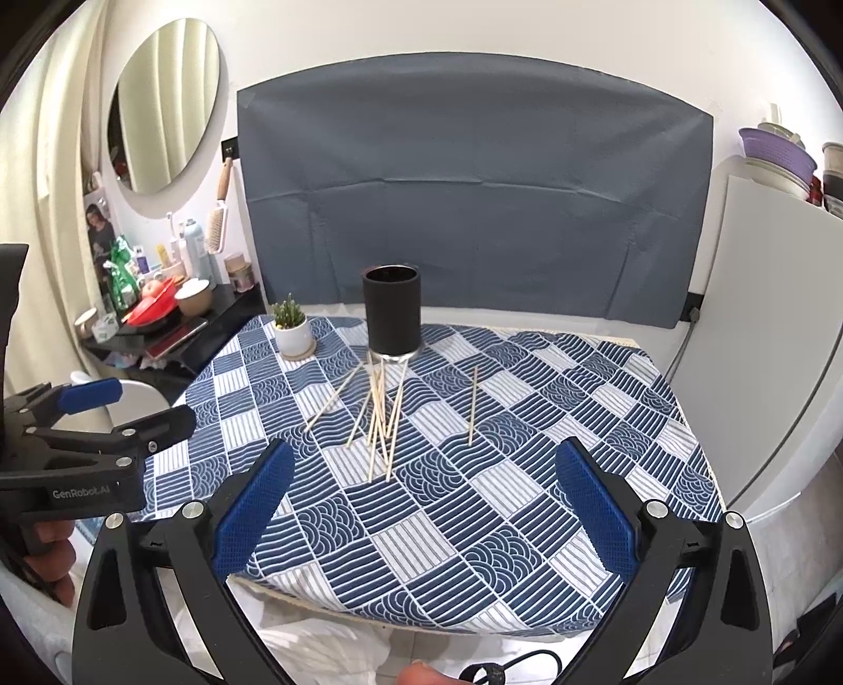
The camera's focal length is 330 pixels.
Which is the closer of the two, the blue-and-white patterned cloth or the green plant? -> The blue-and-white patterned cloth
How long is the black cylindrical holder from one end to the other? Answer in cm. Round it. -> 18 cm
Let's figure out how wide the black cylindrical holder is. Answer in cm. Round it. -> 10 cm
